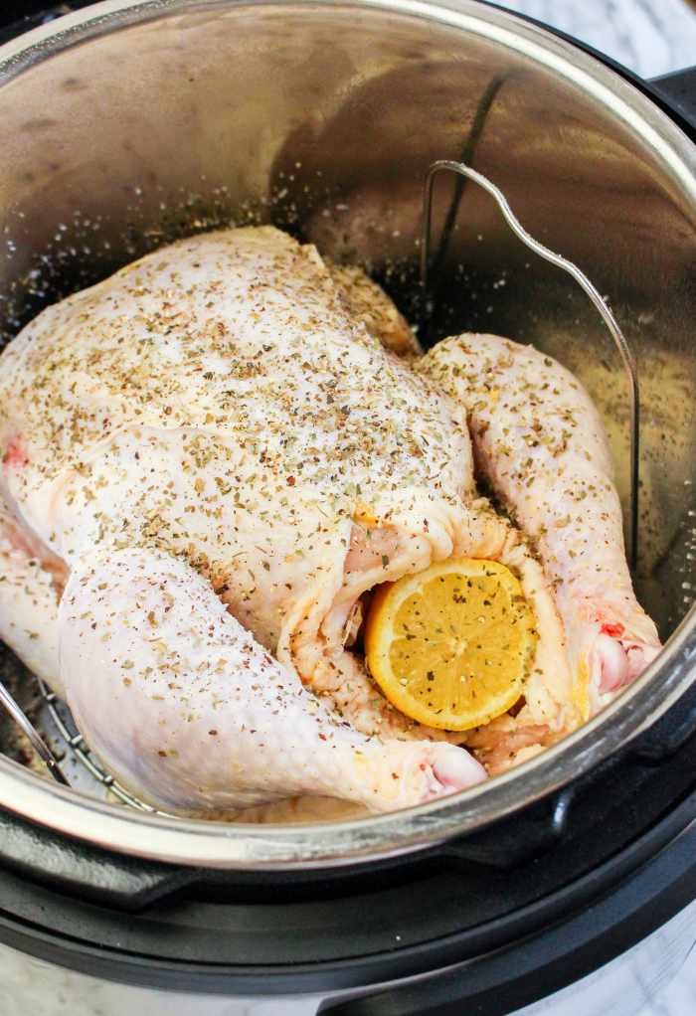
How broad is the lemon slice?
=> I'd say 0.055 m.
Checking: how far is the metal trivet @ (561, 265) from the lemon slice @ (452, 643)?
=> About 0.139 m.
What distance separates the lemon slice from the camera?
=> 0.439 m.
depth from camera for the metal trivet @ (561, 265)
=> 0.479 m, roughly.
